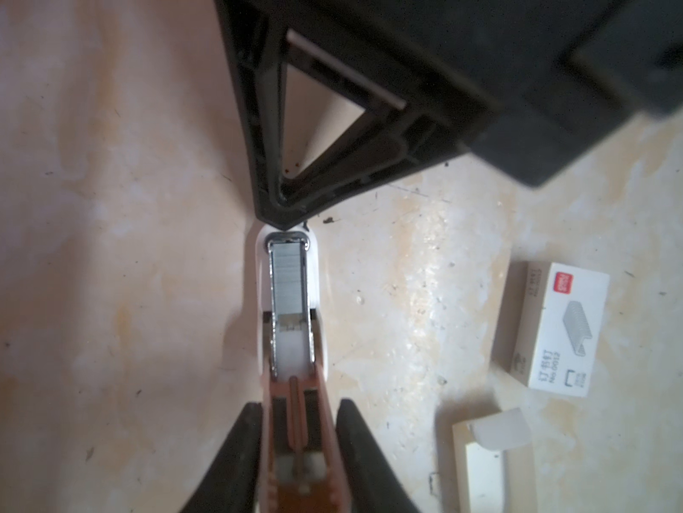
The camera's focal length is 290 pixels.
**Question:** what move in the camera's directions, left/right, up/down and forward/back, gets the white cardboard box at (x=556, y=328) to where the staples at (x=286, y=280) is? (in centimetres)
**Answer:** 12.1 left, 2.1 up, 1.1 back

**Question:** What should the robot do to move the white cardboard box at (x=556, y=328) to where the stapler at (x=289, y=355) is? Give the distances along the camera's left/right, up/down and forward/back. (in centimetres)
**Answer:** 12.0 left, 0.5 down, 1.9 back

